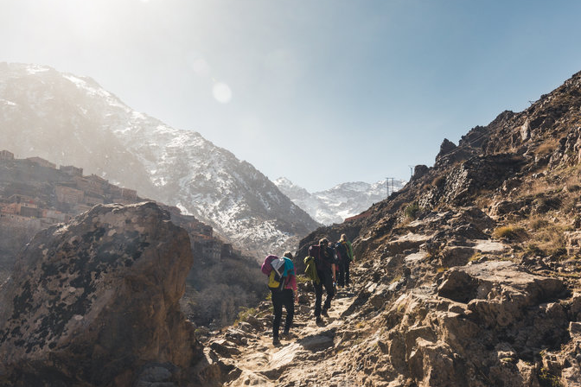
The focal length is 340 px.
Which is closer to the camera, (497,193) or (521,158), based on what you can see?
(497,193)

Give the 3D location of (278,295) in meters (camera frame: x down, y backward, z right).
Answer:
(2.48, -8.07, -0.27)

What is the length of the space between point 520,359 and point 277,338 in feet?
20.1

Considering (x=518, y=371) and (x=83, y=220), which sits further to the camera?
(x=83, y=220)

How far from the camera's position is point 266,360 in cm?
687

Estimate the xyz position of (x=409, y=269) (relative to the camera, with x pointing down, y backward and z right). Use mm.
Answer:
(1613, -6922, 2498)

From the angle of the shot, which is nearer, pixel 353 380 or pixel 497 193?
pixel 353 380

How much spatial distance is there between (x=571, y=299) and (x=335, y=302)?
8.71 m

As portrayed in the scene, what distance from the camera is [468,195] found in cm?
1634

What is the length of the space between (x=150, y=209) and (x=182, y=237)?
79 centimetres

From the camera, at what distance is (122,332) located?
5.17 meters

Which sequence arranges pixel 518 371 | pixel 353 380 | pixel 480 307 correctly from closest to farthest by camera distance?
pixel 518 371, pixel 480 307, pixel 353 380

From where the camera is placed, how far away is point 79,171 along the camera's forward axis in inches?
3220

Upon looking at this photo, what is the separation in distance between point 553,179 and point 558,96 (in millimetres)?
16222

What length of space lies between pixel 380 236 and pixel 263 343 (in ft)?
57.5

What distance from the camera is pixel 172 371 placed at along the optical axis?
534cm

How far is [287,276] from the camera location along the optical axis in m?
7.99

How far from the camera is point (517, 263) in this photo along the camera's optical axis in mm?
4353

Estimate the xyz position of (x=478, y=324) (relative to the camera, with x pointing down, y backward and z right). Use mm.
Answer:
(1339, -3316, 1920)

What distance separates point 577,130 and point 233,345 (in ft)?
47.8

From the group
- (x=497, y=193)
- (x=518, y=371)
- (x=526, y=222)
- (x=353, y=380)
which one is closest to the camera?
(x=518, y=371)

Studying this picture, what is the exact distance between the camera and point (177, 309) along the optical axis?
6.57m

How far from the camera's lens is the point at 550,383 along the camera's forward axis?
2523 millimetres
